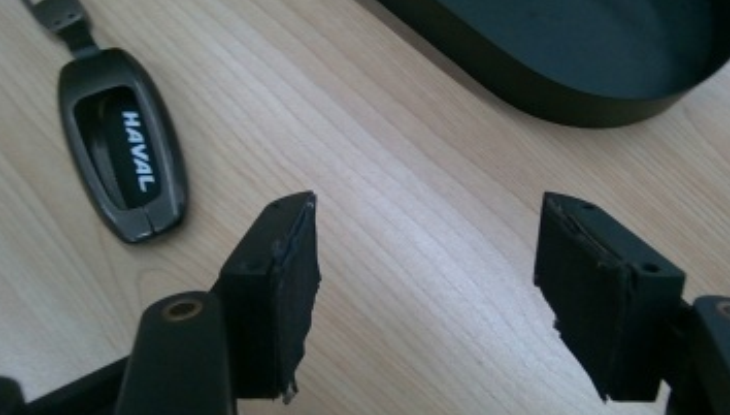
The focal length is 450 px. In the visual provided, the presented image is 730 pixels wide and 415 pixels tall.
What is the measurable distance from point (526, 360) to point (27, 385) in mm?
194

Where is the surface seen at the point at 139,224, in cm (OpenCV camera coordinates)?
(-8.9, 0.6, 18.1)

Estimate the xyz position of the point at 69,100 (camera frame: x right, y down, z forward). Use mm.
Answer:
(-122, -44, 190)

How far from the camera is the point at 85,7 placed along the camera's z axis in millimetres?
223

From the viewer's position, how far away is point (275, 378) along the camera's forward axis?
2.93 inches

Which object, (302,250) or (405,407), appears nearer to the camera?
(302,250)

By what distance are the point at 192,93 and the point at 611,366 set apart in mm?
201

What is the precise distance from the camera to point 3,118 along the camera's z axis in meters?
0.207

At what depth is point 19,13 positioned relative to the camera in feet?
0.728

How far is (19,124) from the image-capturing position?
0.206 metres

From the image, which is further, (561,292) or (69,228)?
(69,228)

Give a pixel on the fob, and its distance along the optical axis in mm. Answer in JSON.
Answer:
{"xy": [122, 143], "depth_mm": 190}

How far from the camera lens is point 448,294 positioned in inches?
7.41

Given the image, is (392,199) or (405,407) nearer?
(405,407)

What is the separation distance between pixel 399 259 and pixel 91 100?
145 mm

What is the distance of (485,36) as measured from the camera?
7.49 inches

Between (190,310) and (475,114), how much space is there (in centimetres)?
17.4

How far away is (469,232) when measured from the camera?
0.642 ft
